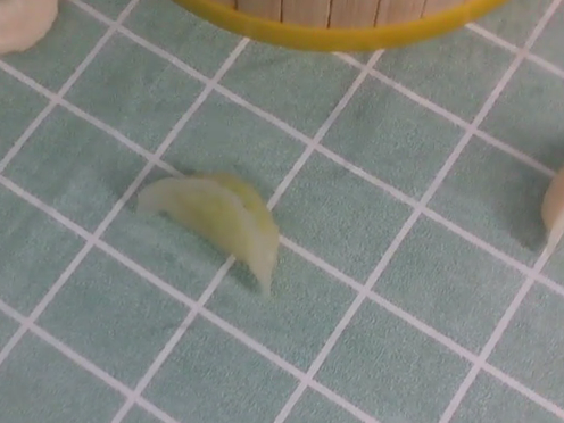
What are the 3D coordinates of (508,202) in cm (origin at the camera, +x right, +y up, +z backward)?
(8.6, 0.3, -39.6)

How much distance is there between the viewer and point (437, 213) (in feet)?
1.29

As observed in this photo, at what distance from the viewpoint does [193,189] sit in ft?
1.21

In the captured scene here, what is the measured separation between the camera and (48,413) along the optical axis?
0.36 meters

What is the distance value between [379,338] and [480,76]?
116 mm

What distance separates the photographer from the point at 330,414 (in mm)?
364

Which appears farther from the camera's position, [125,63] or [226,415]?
[125,63]

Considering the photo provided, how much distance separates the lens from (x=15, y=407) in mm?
363

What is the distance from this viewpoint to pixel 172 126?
40.6 centimetres

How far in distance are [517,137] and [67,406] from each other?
0.20 metres

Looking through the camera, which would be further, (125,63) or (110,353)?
(125,63)

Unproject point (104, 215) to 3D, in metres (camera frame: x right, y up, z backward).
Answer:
(-0.068, -0.001, -0.391)

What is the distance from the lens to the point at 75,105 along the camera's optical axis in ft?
1.34

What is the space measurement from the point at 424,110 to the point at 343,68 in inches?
1.44

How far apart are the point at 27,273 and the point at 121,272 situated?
0.04 m

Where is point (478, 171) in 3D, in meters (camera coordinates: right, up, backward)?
(0.075, 0.015, -0.401)

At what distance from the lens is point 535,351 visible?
0.37 metres

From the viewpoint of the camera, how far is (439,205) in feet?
1.30

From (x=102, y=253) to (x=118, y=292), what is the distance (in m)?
0.02

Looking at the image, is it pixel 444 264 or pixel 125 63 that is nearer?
pixel 444 264

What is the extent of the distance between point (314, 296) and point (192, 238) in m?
0.05
